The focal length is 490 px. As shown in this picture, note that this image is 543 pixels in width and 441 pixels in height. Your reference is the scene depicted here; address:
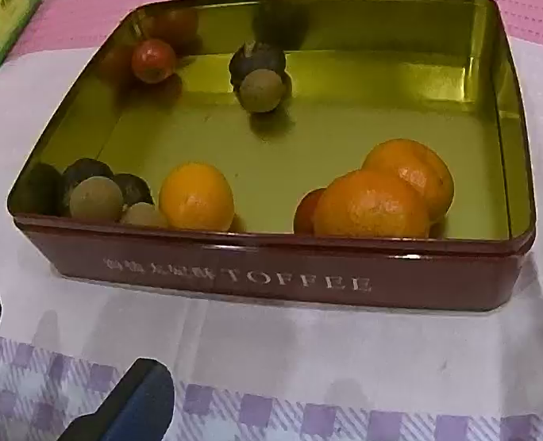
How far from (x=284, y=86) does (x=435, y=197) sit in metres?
0.122

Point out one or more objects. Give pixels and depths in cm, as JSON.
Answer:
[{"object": "toffee tin", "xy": [293, 281], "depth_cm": 19.3}]

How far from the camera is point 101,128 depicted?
0.290 meters

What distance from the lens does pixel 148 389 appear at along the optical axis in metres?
0.101

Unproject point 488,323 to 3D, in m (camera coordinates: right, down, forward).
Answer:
(0.088, 0.043, 0.184)

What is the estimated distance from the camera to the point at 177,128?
0.291 m

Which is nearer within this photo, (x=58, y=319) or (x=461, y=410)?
(x=461, y=410)

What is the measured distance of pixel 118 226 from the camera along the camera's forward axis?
0.622 ft

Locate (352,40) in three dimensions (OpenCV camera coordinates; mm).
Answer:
(48, -115, 292)

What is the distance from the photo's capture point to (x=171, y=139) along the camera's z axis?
287mm

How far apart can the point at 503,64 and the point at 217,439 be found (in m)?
0.218

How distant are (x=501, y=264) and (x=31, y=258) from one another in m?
0.241

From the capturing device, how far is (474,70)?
0.271 metres

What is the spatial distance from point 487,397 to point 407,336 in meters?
0.042

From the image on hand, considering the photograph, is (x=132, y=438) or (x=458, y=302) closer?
(x=132, y=438)

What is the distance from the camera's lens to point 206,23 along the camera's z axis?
30.4cm

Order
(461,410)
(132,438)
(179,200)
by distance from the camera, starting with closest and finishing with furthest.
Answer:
(132,438) → (461,410) → (179,200)

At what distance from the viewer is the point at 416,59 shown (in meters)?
0.285
